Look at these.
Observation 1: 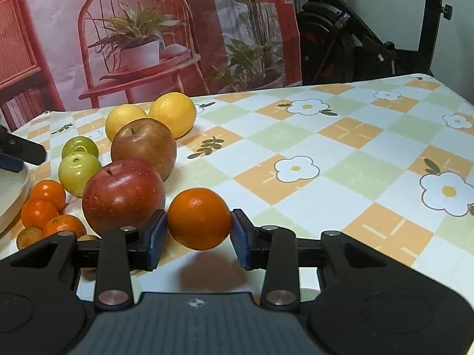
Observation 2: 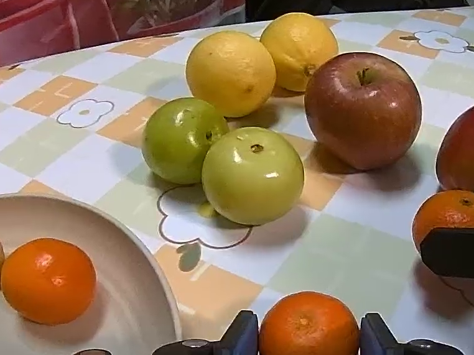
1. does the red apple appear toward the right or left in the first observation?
left
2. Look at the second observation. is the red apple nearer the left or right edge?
right
